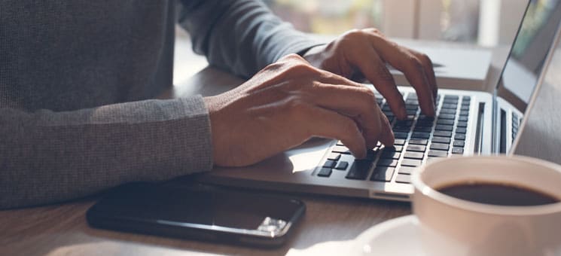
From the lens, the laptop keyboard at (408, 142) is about 32.9 inches away.
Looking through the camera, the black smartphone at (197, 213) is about 28.2 inches away.
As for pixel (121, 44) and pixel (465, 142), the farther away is pixel (121, 44).
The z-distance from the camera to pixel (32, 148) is 30.4 inches.
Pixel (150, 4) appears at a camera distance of 42.9 inches.
